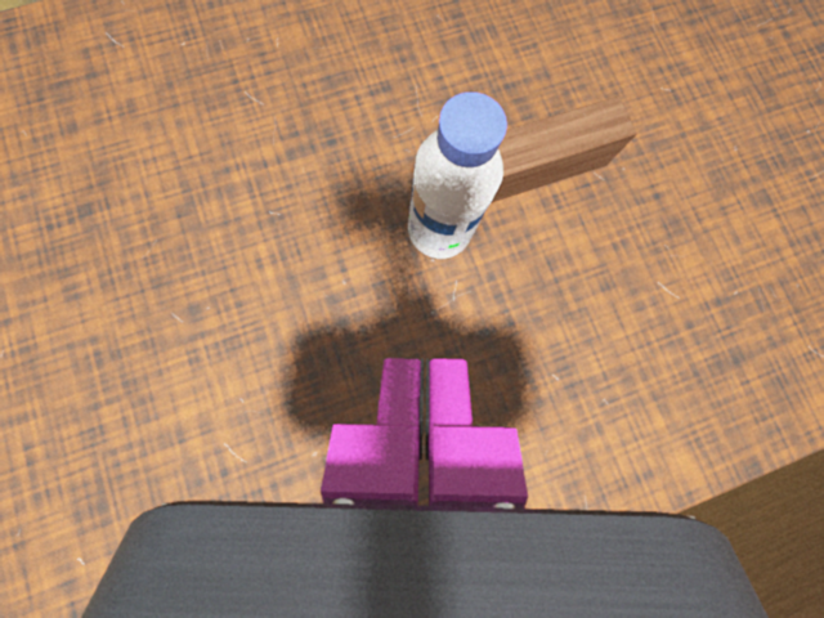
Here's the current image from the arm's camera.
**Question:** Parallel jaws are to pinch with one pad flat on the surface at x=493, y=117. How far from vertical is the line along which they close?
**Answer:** 0 deg.

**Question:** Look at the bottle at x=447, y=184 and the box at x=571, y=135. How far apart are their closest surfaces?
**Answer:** 0.7cm.

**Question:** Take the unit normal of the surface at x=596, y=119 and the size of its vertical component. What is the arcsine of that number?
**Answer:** 90 deg.

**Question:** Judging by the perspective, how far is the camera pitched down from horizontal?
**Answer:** 79 deg.

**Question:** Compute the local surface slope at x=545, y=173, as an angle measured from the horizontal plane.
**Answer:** 90 deg.

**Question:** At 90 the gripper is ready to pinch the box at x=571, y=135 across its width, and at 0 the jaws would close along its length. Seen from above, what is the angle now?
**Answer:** 21 deg.

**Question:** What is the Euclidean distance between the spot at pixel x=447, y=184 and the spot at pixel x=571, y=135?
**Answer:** 12.5cm.

